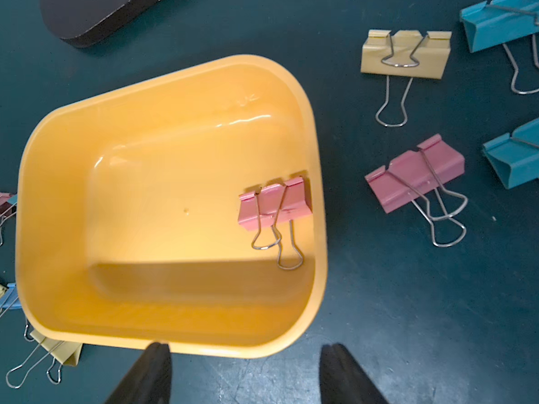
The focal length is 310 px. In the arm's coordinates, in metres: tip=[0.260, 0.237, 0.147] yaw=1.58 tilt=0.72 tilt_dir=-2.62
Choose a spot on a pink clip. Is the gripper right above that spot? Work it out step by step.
Pink clip: at (409, 167)
Spot straight below the gripper: (293, 311)
Error right in the picture ≈ 0.066 m
Error up in the picture ≈ 0.080 m
Picture right, in the arm's axes = (cos(yaw), sin(yaw)) = (cos(1.58), sin(1.58)) = (-0.009, 1.000)
Picture up, in the arm's axes = (-sin(yaw), cos(yaw)) = (-1.000, -0.009)
Move = error right × picture right + error up × picture up = 0.066 × (-0.009, 1.000) + 0.080 × (-1.000, -0.009) = (-0.081, 0.065) m
New position = tip + move = (0.260, 0.237) + (-0.081, 0.065) = (0.179, 0.302) m
Length of the move = √((-0.081)² + 0.065²) = 0.104 m
Lined up (within 0.02 m)? 0.104 ≥ 0.02, so no
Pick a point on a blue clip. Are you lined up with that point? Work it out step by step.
Blue clip: at (521, 13)
Spot straight below the gripper: (293, 311)
Error right in the picture ≈ 0.128 m
Error up in the picture ≈ 0.160 m
Picture right, in the arm's axes = (cos(yaw), sin(yaw)) = (cos(1.58), sin(1.58)) = (-0.009, 1.000)
Picture up, in the arm's axes = (-sin(yaw), cos(yaw)) = (-1.000, -0.009)
Move = error right × picture right + error up × picture up = 0.128 × (-0.009, 1.000) + 0.160 × (-1.000, -0.009) = (-0.161, 0.127) m
New position = tip + move = (0.260, 0.237) + (-0.161, 0.127) = (0.099, 0.364) m
Length of the move = √((-0.161)² + 0.127²) = 0.205 m
Lined up (within 0.02 m)? 0.205 ≥ 0.02, so no
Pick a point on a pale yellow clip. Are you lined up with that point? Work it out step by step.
Pale yellow clip: at (433, 51)
Spot straight below the gripper: (293, 311)
Error right in the picture ≈ 0.083 m
Error up in the picture ≈ 0.148 m
Picture right, in the arm's axes = (cos(yaw), sin(yaw)) = (cos(1.58), sin(1.58)) = (-0.009, 1.000)
Picture up, in the arm's axes = (-sin(yaw), cos(yaw)) = (-1.000, -0.009)
Move = error right × picture right + error up × picture up = 0.083 × (-0.009, 1.000) + 0.148 × (-1.000, -0.009) = (-0.149, 0.082) m
New position = tip + move = (0.260, 0.237) + (-0.149, 0.082) = (0.111, 0.319) m
Length of the move = √((-0.149)² + 0.082²) = 0.170 m
Lined up (within 0.02 m)? 0.170 ≥ 0.02, so no
